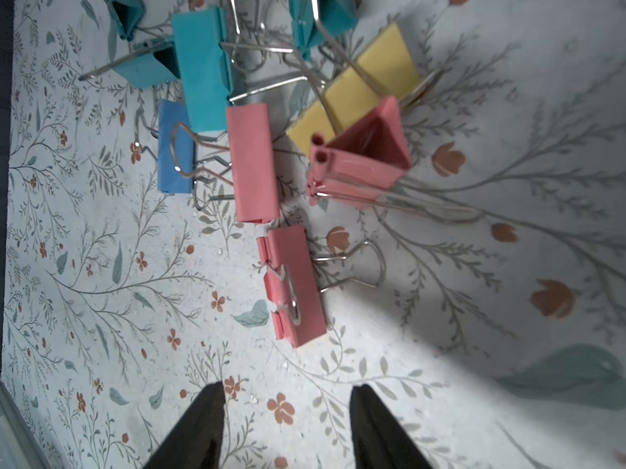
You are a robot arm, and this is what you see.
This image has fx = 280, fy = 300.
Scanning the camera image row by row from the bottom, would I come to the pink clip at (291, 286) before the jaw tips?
No.
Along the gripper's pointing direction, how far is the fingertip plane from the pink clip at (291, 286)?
42 millimeters from the fingertips.
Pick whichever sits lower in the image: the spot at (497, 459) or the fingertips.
The spot at (497, 459) is lower in the image.
